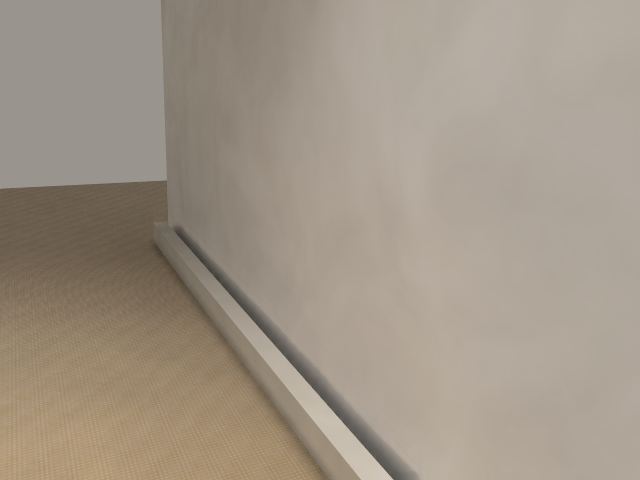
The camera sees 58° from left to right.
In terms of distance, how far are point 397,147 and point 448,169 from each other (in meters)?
0.15

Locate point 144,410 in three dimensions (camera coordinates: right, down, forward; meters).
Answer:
(-0.458, 0.445, 1.499)

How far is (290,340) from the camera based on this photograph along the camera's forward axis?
5.453 ft

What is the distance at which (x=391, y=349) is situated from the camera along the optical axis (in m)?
1.18

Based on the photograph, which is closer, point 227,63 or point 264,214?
point 264,214

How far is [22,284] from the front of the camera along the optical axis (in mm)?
2259

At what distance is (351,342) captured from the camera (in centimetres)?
133.4

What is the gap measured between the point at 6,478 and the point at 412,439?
0.87 metres

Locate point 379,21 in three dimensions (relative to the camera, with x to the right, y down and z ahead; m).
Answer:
(0.115, -0.422, 1.109)

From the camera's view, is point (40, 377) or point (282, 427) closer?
point (282, 427)

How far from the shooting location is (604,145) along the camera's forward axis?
706 millimetres

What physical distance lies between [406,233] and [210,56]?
1302 mm

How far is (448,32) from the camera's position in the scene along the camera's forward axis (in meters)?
0.94

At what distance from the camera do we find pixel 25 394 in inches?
60.77

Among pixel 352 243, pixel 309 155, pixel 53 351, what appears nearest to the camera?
pixel 352 243

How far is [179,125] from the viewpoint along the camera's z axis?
8.450 feet

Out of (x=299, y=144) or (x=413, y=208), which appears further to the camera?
(x=299, y=144)

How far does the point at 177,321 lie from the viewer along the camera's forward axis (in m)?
2.01

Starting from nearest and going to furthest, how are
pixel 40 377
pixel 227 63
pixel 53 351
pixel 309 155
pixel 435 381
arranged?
pixel 435 381 < pixel 309 155 < pixel 40 377 < pixel 53 351 < pixel 227 63

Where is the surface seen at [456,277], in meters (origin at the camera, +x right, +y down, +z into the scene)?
(0.232, 0.064, 0.979)

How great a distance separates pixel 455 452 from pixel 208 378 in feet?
2.79

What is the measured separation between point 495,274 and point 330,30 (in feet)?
2.28

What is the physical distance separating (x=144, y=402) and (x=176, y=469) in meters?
0.29
